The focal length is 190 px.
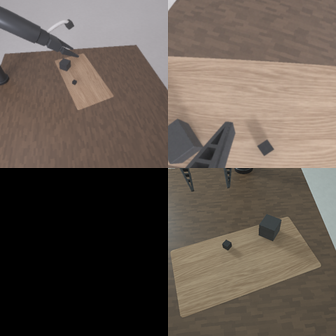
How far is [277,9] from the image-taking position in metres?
0.463

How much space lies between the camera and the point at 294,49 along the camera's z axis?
0.421 metres

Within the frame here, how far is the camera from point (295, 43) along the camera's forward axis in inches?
16.77

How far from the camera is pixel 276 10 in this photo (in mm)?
463

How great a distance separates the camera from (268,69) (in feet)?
1.328

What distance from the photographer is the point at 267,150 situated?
32.7 cm

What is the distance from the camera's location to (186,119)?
374 millimetres

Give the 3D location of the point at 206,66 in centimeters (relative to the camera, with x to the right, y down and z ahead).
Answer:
(-10.1, -3.7, 41.2)

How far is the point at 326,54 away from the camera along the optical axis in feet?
1.357

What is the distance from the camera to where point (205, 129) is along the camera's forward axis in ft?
1.199

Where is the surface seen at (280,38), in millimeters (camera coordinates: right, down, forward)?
(66, -106, 432)
